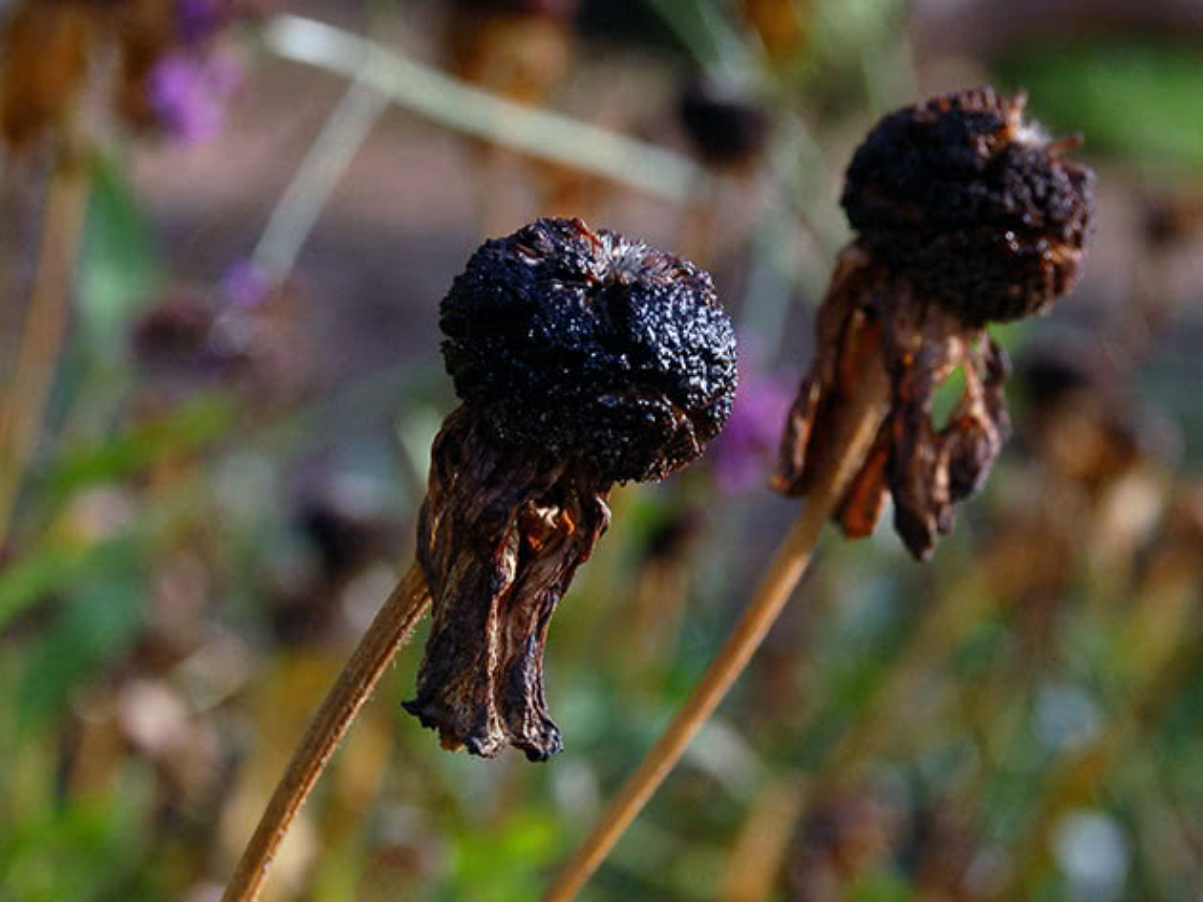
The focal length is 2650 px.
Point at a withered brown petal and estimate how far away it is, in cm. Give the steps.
Position in the image: (497, 583)
Endpoints: (485, 419), (485, 755)
Span in pixels = 755 - 419 = 336 px
Physical span ≈ 2.7 cm
Distance from the camera = focal length * physical span / span in pixels = 2650 * 2.7 / 336 = 21.3 cm
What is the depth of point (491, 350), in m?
0.211
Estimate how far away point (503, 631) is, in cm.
21.6
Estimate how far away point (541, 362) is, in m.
0.209
